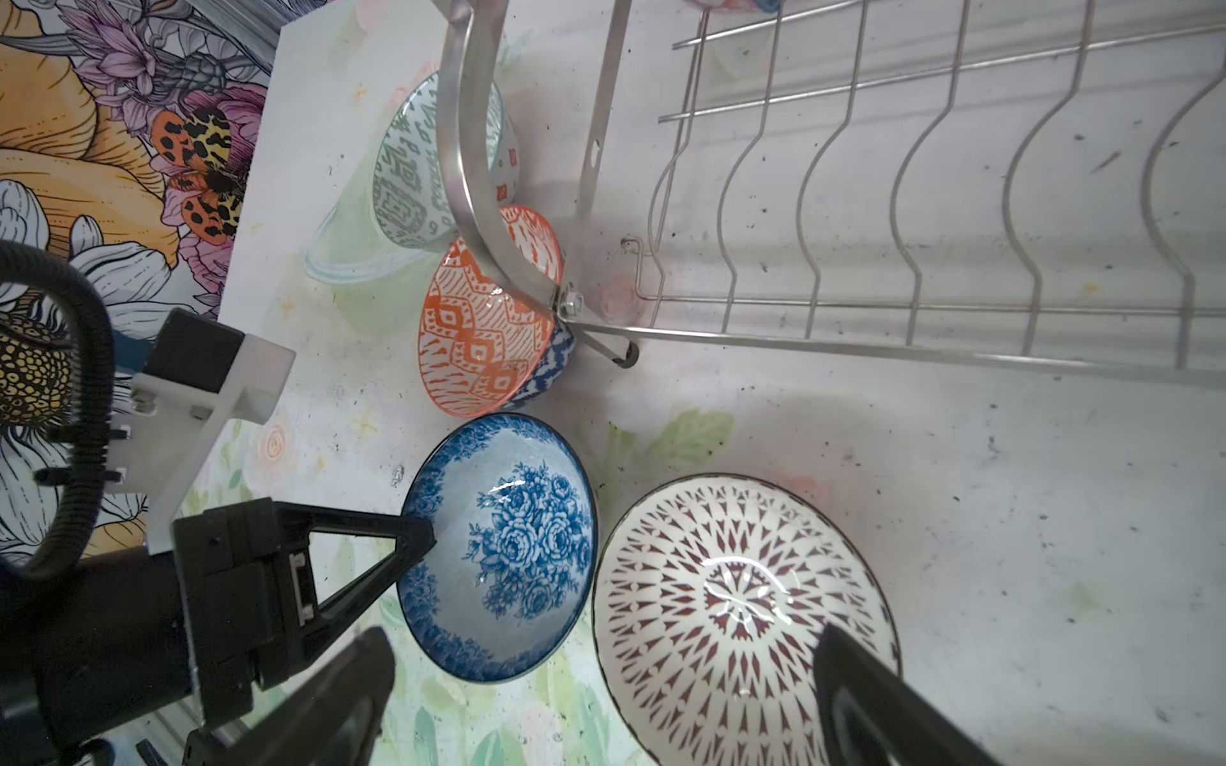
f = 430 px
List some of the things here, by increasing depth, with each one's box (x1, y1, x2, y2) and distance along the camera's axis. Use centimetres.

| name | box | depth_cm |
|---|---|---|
| white patterned plate | [594, 475, 901, 766] | 20.7 |
| metal dish rack | [435, 0, 1226, 387] | 23.6 |
| orange patterned bowl | [419, 206, 563, 419] | 29.4 |
| green patterned bowl | [372, 73, 519, 252] | 32.1 |

